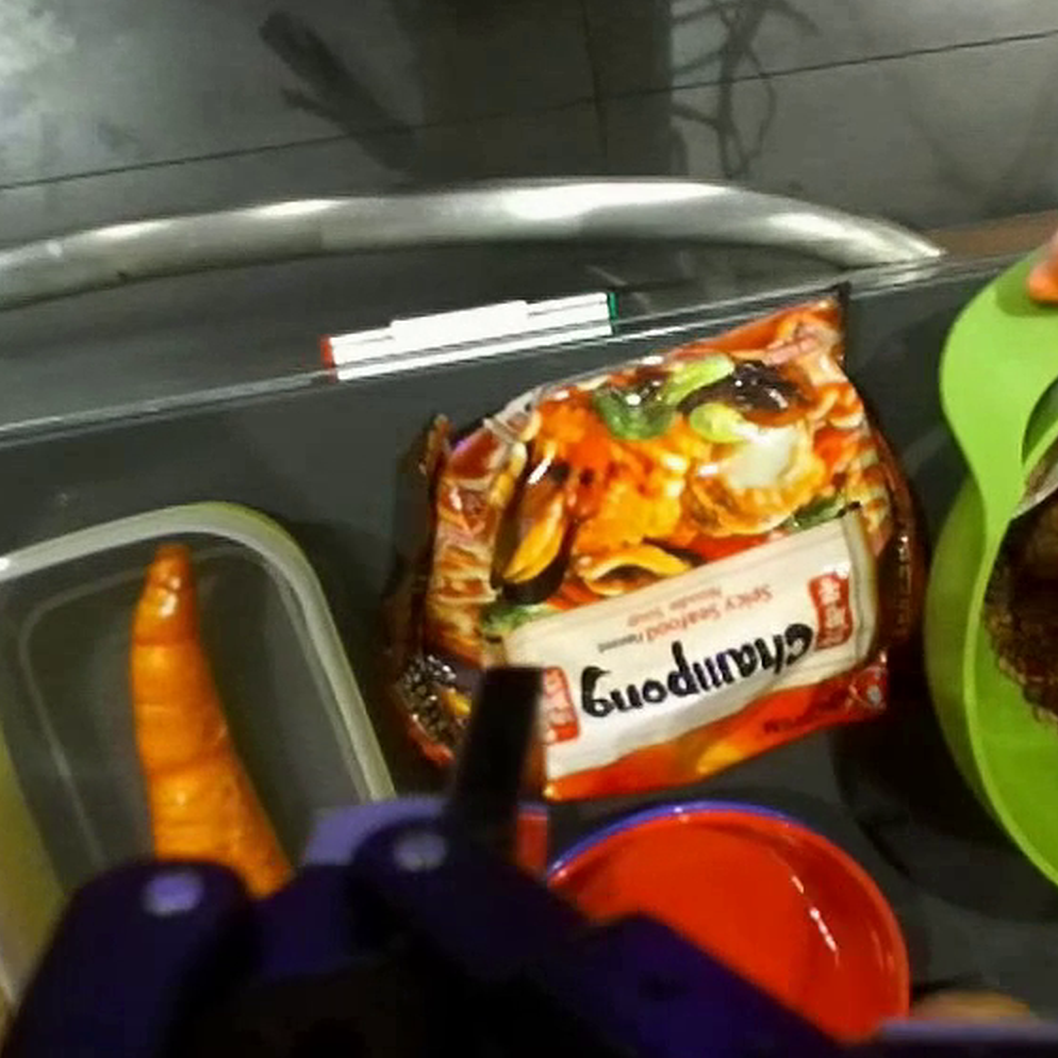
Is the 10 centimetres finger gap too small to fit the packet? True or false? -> True.
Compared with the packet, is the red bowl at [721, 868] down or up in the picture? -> down
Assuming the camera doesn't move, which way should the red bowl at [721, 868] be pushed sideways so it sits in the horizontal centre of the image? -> left
